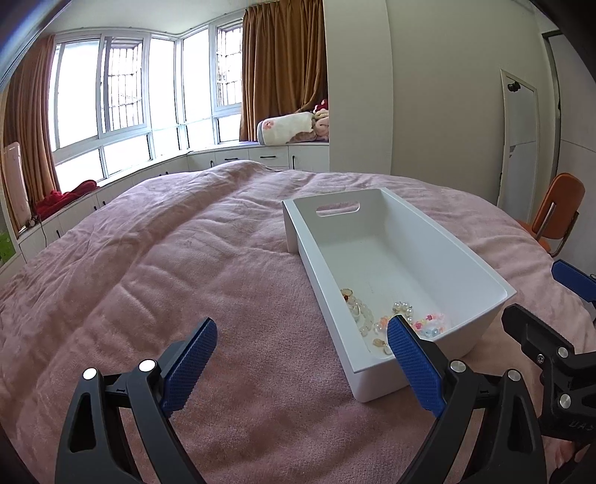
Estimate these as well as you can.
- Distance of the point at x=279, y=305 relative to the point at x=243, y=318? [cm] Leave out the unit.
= 5.0
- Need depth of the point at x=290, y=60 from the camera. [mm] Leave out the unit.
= 1570
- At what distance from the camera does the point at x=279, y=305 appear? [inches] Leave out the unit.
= 11.5
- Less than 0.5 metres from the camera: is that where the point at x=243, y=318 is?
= Yes
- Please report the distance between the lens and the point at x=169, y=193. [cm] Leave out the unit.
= 75.1
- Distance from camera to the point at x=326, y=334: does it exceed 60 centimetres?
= No
